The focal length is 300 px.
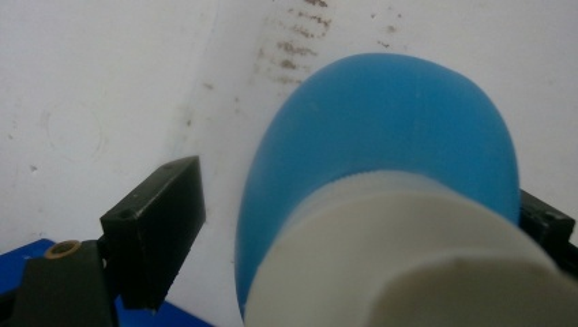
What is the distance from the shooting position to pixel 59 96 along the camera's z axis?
237 mm

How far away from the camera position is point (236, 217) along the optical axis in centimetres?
23.2

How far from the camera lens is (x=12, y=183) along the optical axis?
0.256 meters

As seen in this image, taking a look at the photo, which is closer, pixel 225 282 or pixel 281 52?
pixel 281 52

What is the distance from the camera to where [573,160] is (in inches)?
7.61

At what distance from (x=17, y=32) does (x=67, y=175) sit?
0.387ft

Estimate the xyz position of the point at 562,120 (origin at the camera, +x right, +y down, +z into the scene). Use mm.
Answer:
(177, -28, 190)

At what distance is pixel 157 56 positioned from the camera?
0.220 m

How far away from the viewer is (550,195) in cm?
19.9

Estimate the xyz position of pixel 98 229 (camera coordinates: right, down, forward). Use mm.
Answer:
(-163, 56, 252)

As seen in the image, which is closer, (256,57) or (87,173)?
(256,57)

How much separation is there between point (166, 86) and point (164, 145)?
0.045 metres

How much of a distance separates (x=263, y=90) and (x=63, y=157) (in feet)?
0.590

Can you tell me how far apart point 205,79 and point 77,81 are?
107mm

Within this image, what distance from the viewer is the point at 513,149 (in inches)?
7.62

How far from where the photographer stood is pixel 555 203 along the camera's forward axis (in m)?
0.199
